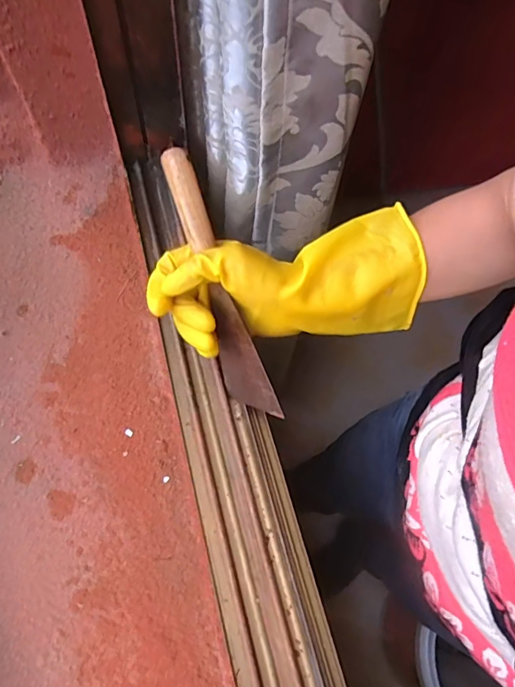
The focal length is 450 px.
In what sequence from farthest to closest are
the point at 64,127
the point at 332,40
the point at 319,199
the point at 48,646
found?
the point at 319,199
the point at 64,127
the point at 332,40
the point at 48,646

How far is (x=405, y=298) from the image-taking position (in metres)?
0.373

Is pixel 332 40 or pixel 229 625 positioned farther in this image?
pixel 332 40

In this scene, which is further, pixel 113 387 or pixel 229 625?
pixel 113 387

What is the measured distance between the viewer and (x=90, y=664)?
35.0 cm

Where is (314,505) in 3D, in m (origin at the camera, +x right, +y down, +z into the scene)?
(0.134, 0.383, 1.055)

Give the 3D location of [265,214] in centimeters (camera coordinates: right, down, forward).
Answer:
(1.1, -17.1, 59.2)

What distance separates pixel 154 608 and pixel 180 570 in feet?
0.111

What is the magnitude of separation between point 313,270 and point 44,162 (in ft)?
1.324

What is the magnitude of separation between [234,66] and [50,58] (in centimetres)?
18.6

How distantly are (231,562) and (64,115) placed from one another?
0.498m

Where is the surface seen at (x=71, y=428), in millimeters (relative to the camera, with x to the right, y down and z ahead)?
(-177, 81, 426)

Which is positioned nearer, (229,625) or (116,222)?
(229,625)

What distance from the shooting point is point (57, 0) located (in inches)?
15.80

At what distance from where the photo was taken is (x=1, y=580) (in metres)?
0.366

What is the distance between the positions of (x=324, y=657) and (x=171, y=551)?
0.145 metres

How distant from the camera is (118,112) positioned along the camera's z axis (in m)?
0.496

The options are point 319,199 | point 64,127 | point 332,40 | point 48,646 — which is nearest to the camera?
point 48,646

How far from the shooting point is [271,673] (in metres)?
0.339

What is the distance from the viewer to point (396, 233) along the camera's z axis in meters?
0.357

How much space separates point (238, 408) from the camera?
0.415 m

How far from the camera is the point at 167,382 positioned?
1.461 feet

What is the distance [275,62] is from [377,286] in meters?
0.239
